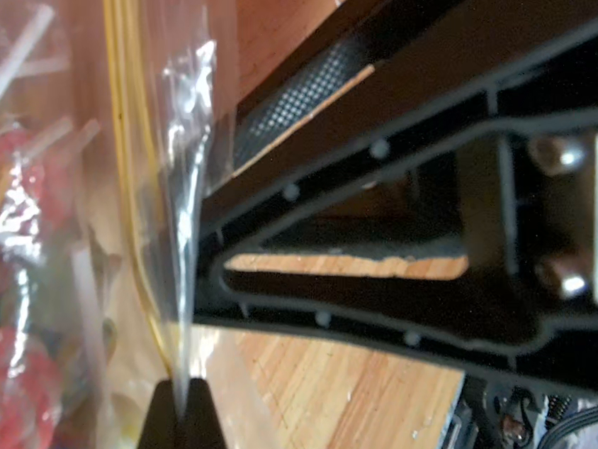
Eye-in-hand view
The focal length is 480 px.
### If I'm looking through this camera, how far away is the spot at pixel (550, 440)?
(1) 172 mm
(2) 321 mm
2

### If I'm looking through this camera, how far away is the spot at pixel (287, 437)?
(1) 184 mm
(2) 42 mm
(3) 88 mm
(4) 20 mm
1

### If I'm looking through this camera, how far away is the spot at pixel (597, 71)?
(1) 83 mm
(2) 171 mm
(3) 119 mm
1

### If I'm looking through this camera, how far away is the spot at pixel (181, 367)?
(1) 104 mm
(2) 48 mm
1

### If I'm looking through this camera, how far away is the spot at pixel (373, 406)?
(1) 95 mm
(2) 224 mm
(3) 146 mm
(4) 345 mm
2

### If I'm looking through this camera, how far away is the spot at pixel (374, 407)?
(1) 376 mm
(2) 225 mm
2

